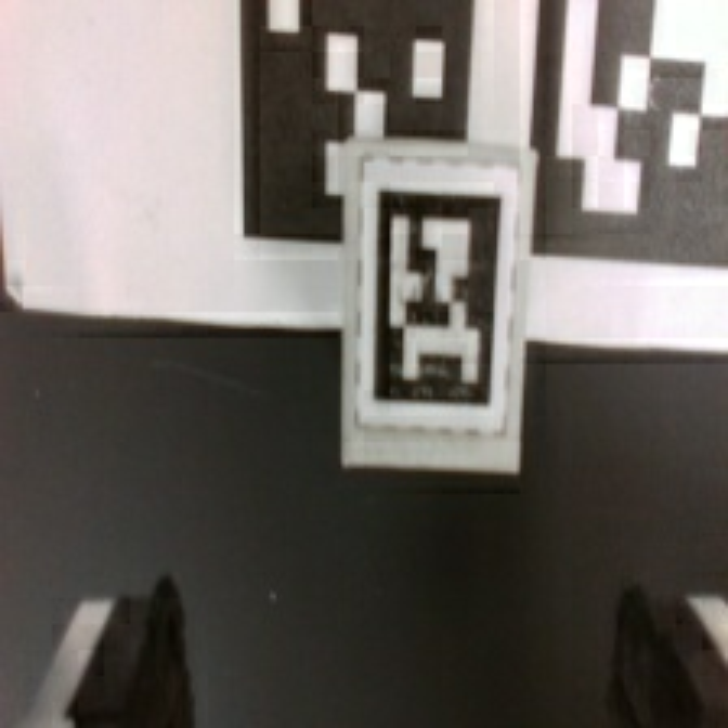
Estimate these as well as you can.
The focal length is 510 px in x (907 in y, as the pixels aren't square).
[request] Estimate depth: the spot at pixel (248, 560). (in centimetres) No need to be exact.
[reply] Estimated at 12 cm.
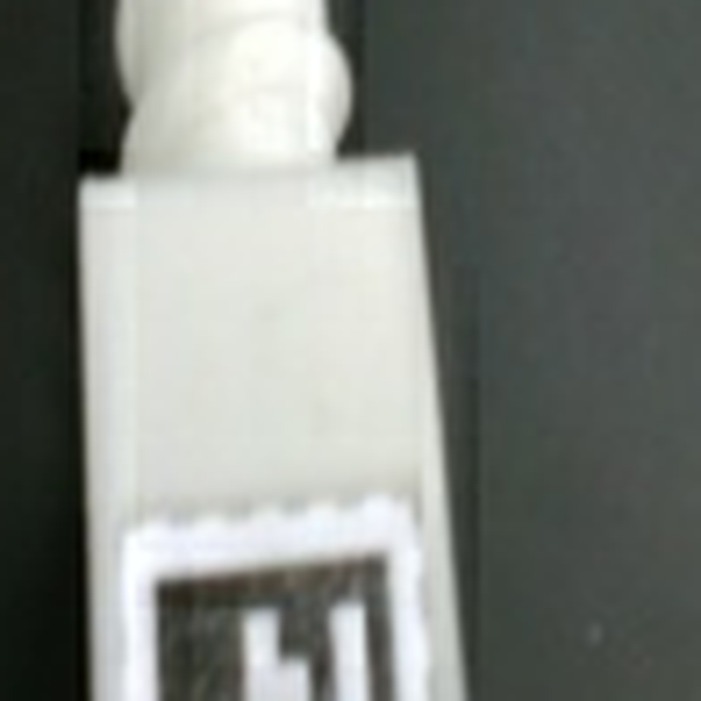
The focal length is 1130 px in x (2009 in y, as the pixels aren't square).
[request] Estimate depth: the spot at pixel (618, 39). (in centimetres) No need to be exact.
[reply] Estimated at 15 cm.
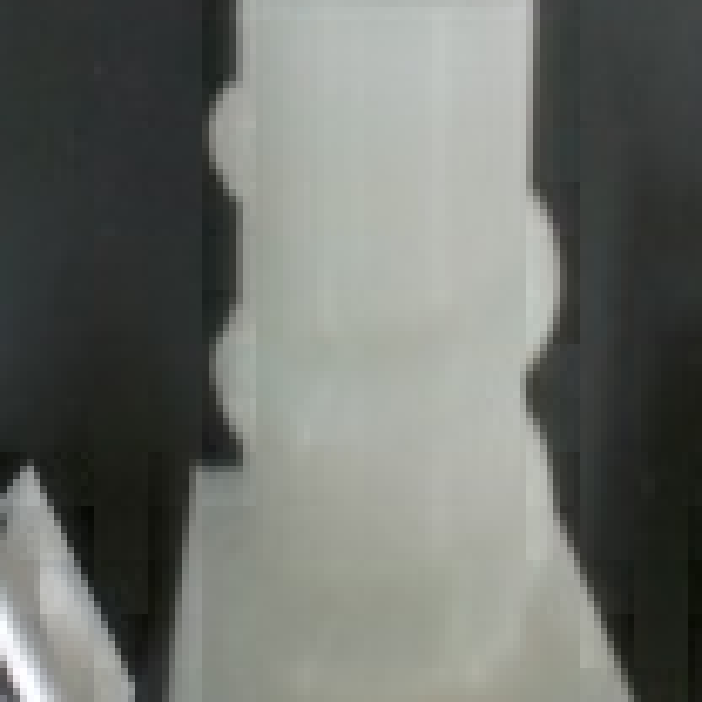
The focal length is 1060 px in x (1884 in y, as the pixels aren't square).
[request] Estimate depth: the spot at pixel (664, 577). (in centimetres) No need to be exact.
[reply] Estimated at 20 cm.
